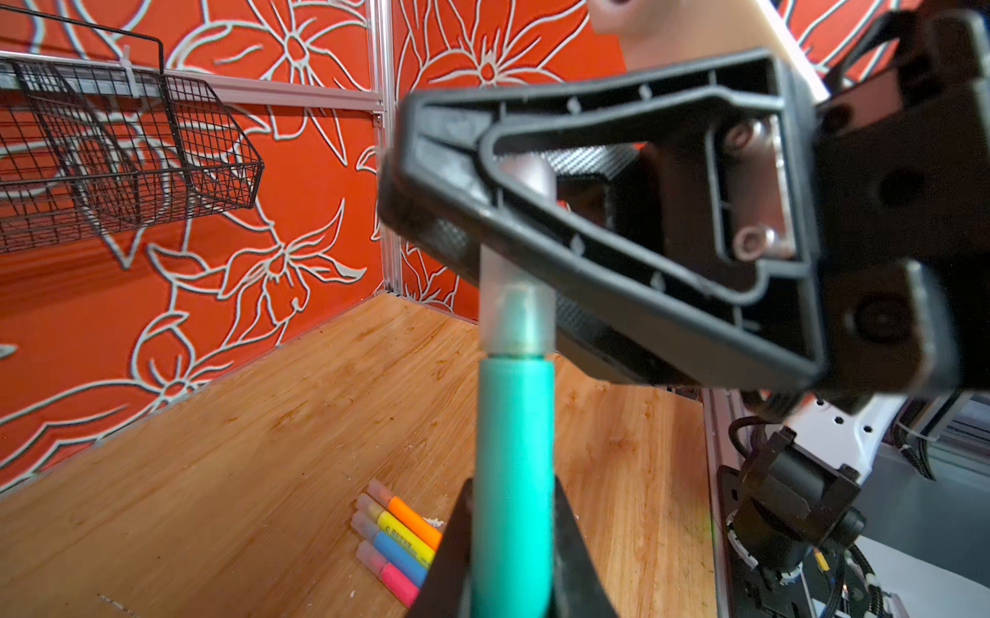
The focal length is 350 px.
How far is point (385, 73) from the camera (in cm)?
70.6
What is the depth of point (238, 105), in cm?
51.0
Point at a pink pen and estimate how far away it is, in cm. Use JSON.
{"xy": [397, 582], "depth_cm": 32.7}
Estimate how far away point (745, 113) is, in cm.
7.2
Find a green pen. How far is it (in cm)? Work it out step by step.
Location: (513, 460)
Edges: (477, 432), (553, 434)
Size in pixels = sqrt((553 - 477)**2 + (434 - 432)**2) = 76 px
Actual size ~ 1.3 cm
Distance from the camera = focal length * actual size / size in pixels = 350 * 1.3 / 76 = 6.0 cm
